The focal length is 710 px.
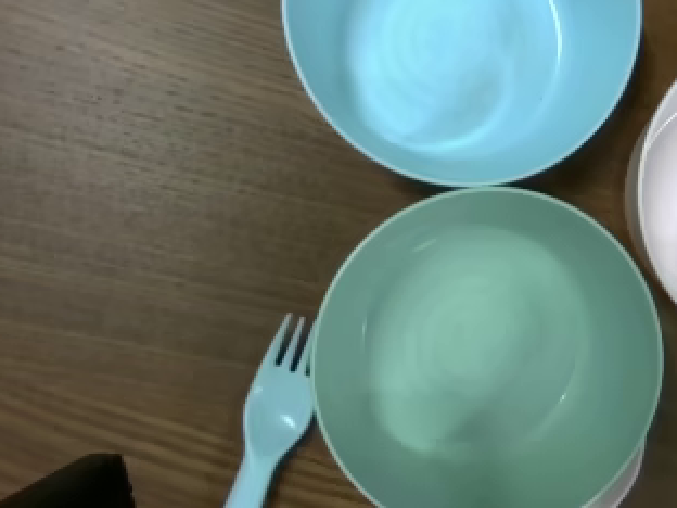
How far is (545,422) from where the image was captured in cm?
27.2

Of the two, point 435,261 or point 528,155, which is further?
point 435,261

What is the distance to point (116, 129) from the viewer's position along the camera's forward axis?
0.922 ft

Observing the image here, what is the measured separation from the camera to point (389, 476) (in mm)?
253

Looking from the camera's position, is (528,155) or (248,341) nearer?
(528,155)

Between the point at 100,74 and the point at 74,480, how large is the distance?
21.9 centimetres

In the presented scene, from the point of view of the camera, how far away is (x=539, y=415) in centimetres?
27.4

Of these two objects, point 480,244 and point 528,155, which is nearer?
point 528,155

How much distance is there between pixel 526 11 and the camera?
0.268 metres

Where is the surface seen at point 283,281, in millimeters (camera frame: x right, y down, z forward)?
(-20, 10, 280)

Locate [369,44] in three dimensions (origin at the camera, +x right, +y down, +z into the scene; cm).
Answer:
(1.3, -8.1, 27.3)

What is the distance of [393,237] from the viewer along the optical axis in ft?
0.799

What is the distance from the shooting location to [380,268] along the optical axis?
0.260m

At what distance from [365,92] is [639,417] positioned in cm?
15.7

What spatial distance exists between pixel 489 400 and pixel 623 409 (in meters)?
0.055

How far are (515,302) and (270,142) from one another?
0.373 ft

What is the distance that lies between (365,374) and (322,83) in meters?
0.110

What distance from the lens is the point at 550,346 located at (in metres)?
0.273

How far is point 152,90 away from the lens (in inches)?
11.02

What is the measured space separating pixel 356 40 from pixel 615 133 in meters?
0.109

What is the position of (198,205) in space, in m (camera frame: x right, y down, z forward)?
(-0.051, -0.019, 0.280)
